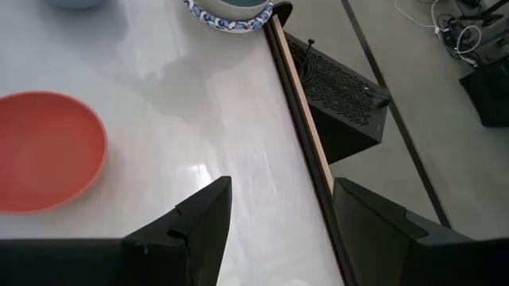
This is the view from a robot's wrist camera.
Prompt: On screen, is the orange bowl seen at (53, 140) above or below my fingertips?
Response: above

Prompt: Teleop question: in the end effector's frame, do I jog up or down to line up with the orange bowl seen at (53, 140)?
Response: down

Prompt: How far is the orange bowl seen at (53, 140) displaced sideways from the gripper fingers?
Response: 297 mm to the left

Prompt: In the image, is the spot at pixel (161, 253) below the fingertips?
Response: yes

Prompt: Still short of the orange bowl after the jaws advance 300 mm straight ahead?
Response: no

